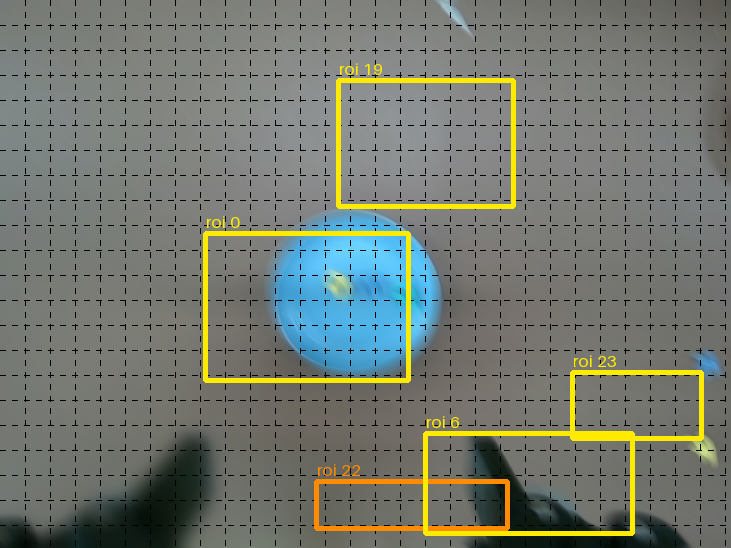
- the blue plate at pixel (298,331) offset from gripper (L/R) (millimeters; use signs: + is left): +77
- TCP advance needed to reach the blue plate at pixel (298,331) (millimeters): 378
